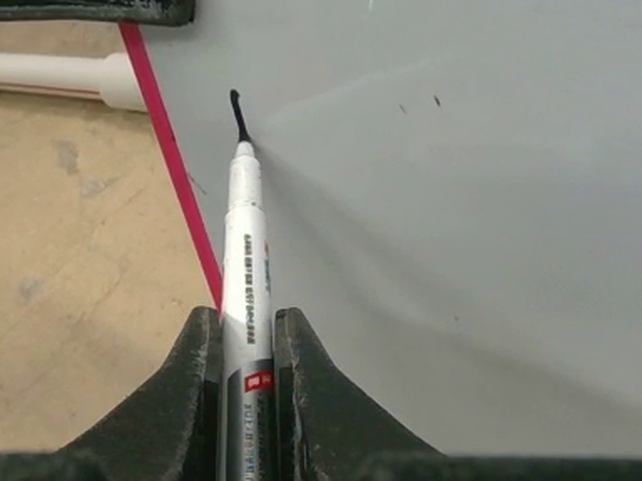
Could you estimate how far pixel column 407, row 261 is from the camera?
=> about 19.9 cm
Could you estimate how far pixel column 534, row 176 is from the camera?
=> about 16.9 cm
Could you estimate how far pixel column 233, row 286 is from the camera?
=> about 15.3 cm
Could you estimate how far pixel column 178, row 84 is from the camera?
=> about 19.8 cm
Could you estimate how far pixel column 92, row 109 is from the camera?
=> about 46.4 cm
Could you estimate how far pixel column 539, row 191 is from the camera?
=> about 17.1 cm
